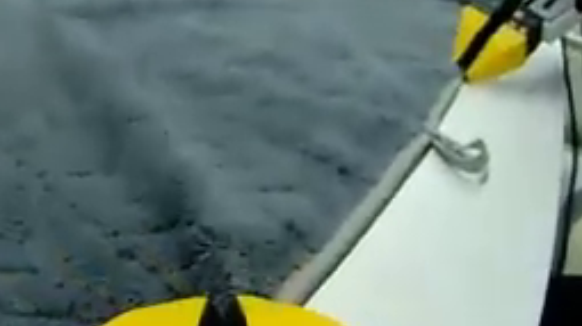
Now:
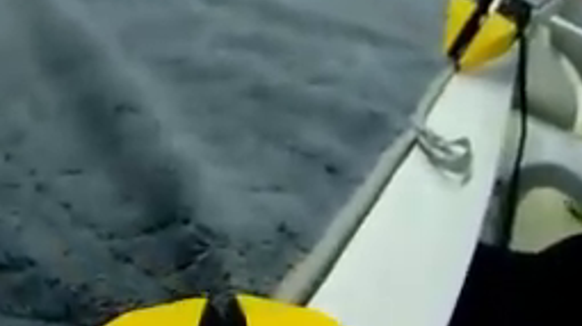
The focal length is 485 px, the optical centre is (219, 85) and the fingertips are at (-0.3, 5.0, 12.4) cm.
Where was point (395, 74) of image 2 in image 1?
[409, 83]
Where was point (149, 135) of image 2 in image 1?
[158, 144]
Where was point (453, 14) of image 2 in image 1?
[464, 27]
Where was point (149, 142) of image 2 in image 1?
[158, 150]
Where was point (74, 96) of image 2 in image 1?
[86, 109]
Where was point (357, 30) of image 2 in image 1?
[371, 46]
